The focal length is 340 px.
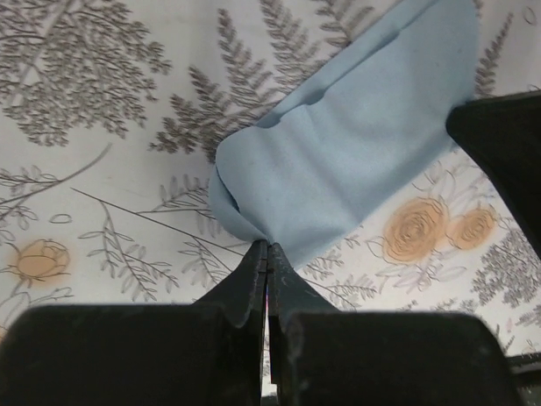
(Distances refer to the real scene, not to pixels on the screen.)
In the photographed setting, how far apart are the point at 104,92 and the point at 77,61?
0.038ft

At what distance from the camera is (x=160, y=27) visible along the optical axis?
11.2cm

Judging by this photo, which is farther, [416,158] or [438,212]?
[438,212]

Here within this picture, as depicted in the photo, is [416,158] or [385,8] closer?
[385,8]

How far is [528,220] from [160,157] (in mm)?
138

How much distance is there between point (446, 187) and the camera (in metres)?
0.176

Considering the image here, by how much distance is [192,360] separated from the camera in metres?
0.031

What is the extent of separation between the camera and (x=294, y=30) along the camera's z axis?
0.123 meters

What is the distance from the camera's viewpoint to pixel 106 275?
14.3cm

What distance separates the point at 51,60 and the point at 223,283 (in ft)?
0.291

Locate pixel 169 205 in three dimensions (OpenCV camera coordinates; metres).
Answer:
(-0.041, 0.001, 0.138)

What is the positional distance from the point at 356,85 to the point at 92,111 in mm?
99

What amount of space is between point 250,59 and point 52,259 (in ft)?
0.358

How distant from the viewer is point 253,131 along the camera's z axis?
13.3cm

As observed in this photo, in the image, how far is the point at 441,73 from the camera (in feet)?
0.471

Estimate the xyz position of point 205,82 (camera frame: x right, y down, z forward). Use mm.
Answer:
(-23, -43, 123)

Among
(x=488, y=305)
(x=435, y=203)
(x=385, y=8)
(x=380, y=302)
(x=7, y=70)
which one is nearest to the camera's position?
(x=7, y=70)

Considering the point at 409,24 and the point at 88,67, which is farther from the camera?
the point at 409,24

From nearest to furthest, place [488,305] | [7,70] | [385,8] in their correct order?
[7,70]
[385,8]
[488,305]

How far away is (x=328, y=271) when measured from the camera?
0.177 meters

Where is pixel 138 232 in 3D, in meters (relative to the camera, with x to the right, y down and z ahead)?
(-0.054, 0.012, 0.139)

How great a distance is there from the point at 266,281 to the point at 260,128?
6.2cm

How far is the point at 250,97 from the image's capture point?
0.129m
